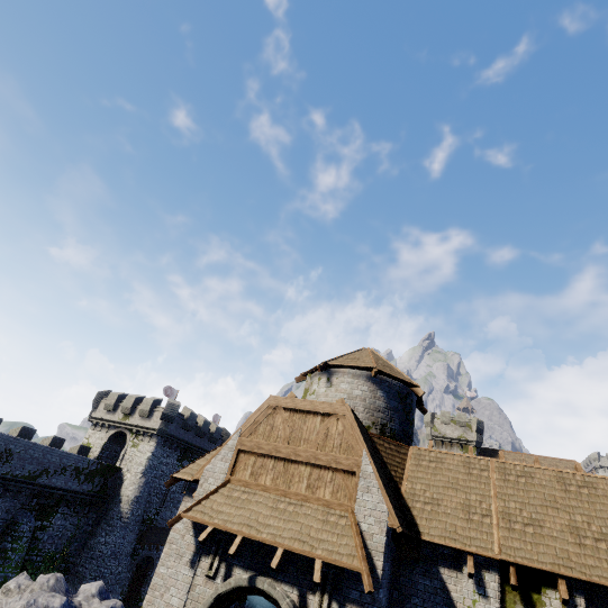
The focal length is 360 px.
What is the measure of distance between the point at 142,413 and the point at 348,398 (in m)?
29.0

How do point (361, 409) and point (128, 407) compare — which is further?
point (128, 407)

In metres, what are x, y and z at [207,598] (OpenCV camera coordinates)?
(-2.66, 8.30, 10.02)

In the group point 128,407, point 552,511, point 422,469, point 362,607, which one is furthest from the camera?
point 128,407

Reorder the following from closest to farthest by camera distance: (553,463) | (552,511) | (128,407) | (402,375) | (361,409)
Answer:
(552,511) → (361,409) → (402,375) → (128,407) → (553,463)

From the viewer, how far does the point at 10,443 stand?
26636 millimetres

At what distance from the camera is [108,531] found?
3121 centimetres

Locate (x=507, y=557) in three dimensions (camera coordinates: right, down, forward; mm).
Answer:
(5924, 7506, 10215)

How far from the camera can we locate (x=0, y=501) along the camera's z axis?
86.9ft

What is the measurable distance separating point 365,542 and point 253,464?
4.28 meters

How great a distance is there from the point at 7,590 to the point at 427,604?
12631mm

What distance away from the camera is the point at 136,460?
3495cm

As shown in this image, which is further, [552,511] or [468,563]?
[552,511]

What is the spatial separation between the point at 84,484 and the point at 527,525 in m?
34.2

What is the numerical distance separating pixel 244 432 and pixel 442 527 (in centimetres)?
722

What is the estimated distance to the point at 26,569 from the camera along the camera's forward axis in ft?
91.7

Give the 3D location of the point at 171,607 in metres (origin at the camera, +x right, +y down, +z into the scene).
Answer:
(-3.78, 8.85, 10.41)

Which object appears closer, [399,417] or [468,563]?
[468,563]

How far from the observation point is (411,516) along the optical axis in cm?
1197

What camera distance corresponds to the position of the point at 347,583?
363 inches

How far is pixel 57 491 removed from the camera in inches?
1167

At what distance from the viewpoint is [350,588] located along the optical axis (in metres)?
9.15

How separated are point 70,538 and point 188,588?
2869 cm
